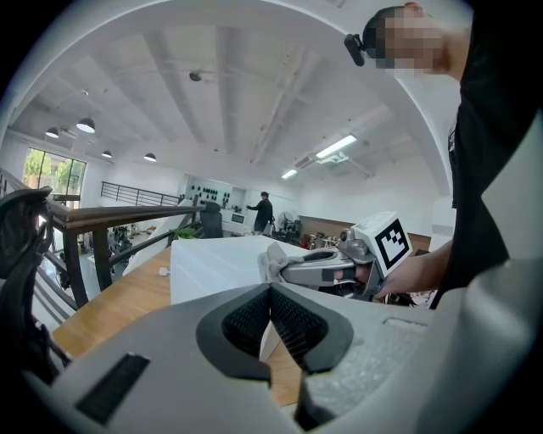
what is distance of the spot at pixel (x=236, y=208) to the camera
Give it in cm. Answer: 598.4 centimeters
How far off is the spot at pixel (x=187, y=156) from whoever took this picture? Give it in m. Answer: 5.081 meters
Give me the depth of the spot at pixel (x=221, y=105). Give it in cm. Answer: 249.0 centimeters
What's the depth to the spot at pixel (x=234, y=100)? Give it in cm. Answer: 244.5 centimeters
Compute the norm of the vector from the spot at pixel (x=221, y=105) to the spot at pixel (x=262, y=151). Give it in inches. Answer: 83.8 inches
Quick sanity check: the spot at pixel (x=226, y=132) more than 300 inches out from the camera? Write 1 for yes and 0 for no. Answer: 0
